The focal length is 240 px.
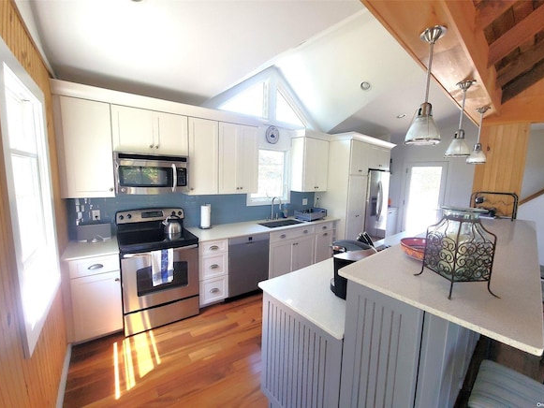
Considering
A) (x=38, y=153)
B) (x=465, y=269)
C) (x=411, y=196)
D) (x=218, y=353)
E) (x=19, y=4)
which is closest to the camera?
(x=465, y=269)

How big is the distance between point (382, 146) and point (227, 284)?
3708mm

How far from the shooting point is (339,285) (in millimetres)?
1405

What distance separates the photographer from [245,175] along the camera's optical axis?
315 centimetres

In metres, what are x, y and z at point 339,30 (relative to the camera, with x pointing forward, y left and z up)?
(2.86, -0.79, 2.05)

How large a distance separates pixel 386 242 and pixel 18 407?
2.53m

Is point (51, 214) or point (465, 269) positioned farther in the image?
point (51, 214)

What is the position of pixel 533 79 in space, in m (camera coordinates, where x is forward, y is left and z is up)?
(3.09, -3.31, 1.59)

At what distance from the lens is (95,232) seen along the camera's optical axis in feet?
7.77

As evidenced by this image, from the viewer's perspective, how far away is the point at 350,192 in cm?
396

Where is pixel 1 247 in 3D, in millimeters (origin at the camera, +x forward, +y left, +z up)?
(1009, 1138, -183)

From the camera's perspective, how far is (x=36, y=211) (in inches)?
66.6

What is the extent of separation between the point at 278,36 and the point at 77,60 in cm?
170

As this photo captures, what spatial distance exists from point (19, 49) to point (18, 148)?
1.83 feet

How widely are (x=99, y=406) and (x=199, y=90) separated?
2.88 metres

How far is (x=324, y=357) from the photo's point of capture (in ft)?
3.92

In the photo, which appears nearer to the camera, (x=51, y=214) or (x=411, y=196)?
(x=51, y=214)

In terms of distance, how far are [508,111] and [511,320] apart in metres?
3.91

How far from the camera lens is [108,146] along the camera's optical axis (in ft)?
7.31

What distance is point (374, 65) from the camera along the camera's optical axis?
3.11 m

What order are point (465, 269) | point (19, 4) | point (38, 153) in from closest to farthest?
point (465, 269)
point (19, 4)
point (38, 153)

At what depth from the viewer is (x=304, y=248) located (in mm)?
3564

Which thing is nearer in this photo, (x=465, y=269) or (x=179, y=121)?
(x=465, y=269)
